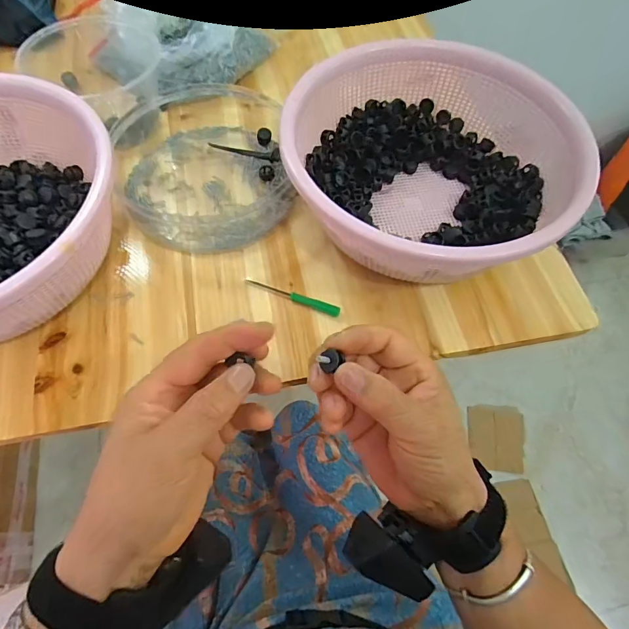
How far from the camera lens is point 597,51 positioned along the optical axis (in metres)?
1.650

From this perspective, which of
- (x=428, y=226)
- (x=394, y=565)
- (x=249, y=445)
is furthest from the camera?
(x=249, y=445)

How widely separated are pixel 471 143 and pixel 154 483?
0.479 m

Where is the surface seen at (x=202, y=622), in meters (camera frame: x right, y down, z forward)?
(-0.117, 0.323, 0.449)

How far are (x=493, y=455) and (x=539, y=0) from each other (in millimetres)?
1893

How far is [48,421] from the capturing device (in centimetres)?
36.1

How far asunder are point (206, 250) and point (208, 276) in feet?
0.099

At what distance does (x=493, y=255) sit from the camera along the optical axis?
355mm

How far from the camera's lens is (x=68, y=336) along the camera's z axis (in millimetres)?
396

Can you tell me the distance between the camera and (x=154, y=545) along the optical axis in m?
0.221

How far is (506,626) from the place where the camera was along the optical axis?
267 mm

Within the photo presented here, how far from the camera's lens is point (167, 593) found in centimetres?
24.6

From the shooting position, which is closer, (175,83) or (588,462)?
(175,83)

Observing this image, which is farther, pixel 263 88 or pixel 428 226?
pixel 263 88

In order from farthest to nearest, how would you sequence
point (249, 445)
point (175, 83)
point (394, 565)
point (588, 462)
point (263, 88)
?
point (588, 462)
point (249, 445)
point (263, 88)
point (175, 83)
point (394, 565)

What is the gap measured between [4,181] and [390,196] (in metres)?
0.402

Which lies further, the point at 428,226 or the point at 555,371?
the point at 555,371

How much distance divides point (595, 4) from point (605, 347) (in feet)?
4.326

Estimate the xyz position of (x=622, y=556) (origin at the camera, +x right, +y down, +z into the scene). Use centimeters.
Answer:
(72.2, 56.7, 100.1)

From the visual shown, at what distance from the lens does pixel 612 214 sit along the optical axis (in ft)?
5.014

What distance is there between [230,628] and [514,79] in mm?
581

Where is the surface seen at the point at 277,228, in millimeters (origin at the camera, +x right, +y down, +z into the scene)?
(-40, -93, 459)

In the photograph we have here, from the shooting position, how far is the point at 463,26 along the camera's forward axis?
7.042 ft
